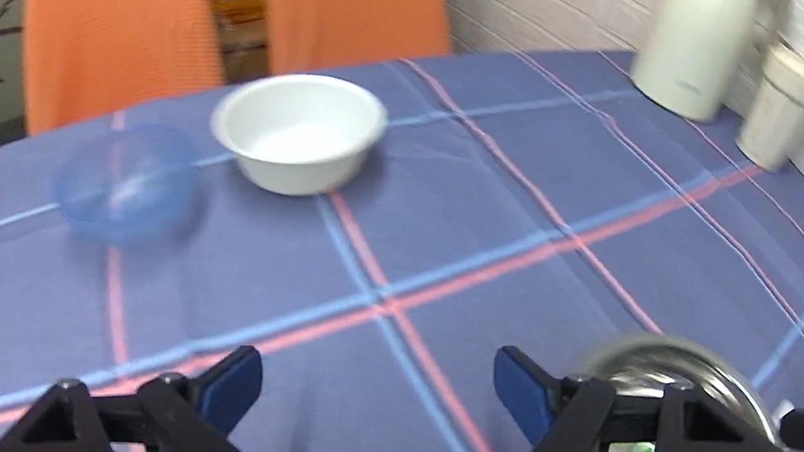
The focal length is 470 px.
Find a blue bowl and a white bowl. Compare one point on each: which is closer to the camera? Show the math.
Blue bowl: at (129, 186), depth ~ 31.4 cm
White bowl: at (298, 134), depth ~ 35.1 cm
Compare the depths: 31.4 < 35.1
Closer to the camera: blue bowl
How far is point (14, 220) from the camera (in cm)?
27.4
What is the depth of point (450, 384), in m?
0.237
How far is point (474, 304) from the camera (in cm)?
27.5
